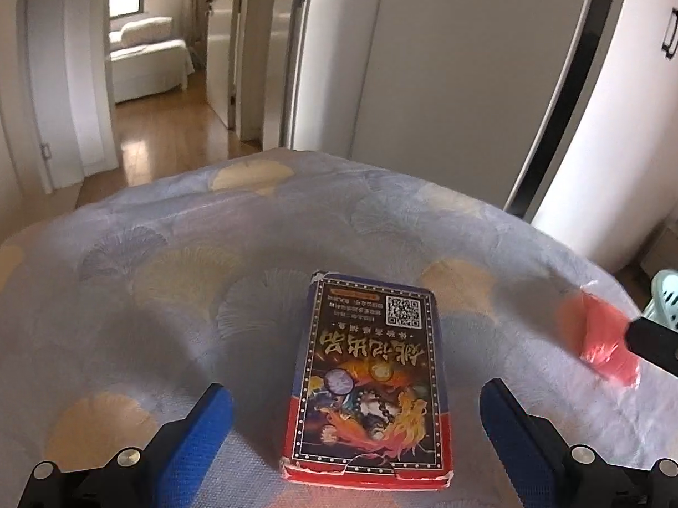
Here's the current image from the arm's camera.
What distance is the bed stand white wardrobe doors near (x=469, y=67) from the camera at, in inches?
The camera is 19.5 in from the bed stand white wardrobe doors near (x=469, y=67).

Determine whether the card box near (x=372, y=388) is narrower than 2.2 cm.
nope

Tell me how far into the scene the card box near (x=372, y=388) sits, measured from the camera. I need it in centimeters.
About 11.6 cm from the camera.

